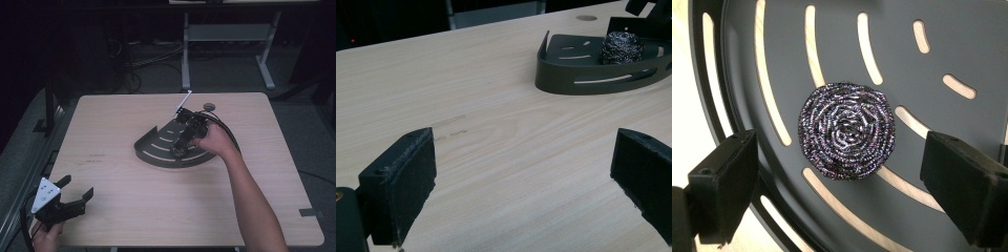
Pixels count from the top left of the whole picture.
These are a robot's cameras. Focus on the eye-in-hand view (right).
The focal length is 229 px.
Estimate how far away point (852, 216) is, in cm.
16.2
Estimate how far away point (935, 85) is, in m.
0.16
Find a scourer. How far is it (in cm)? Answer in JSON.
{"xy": [845, 130], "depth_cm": 12.9}
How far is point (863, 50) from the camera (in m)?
0.17
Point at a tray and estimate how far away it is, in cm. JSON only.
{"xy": [964, 47], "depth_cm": 16.0}
